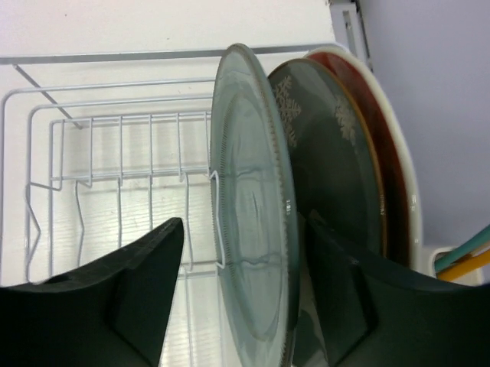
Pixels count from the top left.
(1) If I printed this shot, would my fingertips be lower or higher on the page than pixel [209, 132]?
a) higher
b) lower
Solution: b
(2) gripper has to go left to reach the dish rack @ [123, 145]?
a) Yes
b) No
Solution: a
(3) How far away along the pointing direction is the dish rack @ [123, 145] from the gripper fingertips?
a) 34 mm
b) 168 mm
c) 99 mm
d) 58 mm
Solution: b
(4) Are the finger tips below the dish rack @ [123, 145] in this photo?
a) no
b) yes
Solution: b
